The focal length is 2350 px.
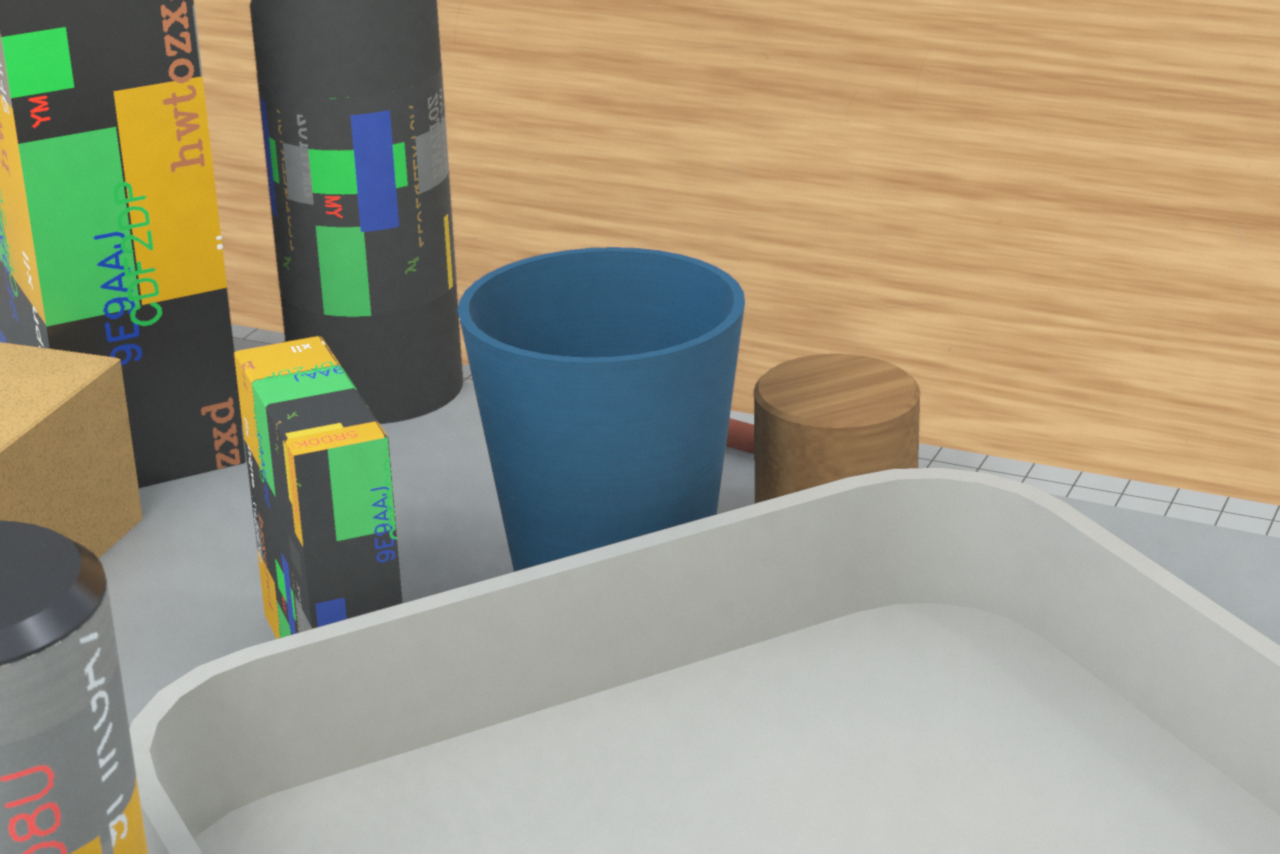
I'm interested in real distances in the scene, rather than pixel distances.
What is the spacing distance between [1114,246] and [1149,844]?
566 mm

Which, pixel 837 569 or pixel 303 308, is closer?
pixel 837 569

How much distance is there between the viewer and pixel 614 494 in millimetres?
640

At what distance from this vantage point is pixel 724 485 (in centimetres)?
74.5

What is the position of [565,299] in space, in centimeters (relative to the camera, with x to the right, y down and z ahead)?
(-2.2, -3.7, 68.7)

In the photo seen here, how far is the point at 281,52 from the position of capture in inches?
29.10

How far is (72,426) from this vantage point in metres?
0.690

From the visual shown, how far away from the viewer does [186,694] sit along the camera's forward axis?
56.6 cm

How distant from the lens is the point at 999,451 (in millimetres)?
1165

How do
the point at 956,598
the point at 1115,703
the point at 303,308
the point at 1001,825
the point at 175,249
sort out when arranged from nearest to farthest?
the point at 1001,825 → the point at 1115,703 → the point at 956,598 → the point at 175,249 → the point at 303,308

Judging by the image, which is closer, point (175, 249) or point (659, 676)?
point (659, 676)

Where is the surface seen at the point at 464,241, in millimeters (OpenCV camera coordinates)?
(-93, -98, 1248)

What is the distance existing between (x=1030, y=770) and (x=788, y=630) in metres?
0.090

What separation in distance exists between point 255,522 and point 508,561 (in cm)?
8.2

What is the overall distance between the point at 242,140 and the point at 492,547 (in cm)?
62.4

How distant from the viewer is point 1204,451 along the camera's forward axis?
1.118 m

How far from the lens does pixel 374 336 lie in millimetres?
777
